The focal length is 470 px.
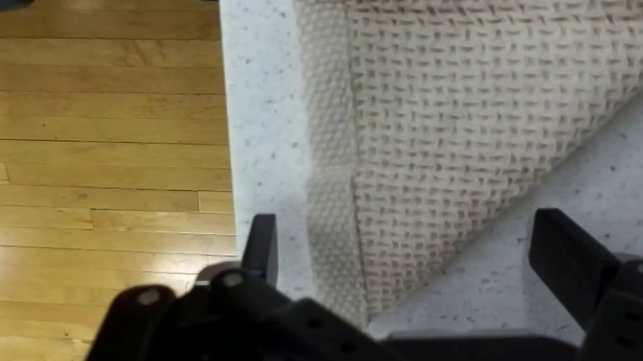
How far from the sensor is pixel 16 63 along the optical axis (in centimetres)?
104.9

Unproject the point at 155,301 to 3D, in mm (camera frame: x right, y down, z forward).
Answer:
(-37, 27, 104)

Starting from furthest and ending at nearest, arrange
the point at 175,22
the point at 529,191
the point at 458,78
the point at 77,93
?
the point at 77,93 > the point at 175,22 > the point at 529,191 > the point at 458,78

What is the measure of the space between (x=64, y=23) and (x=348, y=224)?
42.39 inches

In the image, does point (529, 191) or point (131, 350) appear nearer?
point (131, 350)

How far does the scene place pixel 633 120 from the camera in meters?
0.155

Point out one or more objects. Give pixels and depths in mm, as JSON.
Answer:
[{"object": "beige cloth", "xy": [461, 110], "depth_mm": 145}]

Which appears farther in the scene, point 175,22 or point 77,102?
point 77,102

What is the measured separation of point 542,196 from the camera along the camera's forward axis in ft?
0.548

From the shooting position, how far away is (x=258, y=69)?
158 mm

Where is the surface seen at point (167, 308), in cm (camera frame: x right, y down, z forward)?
(-3.3, 2.8, 10.2)

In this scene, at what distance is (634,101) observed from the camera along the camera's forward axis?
0.152m

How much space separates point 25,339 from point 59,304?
185mm

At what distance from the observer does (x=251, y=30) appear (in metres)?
0.153

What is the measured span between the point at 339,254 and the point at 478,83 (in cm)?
7.1

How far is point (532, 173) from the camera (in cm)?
14.7

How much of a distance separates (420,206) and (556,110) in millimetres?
49

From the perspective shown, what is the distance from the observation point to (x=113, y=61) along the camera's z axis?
1.031m
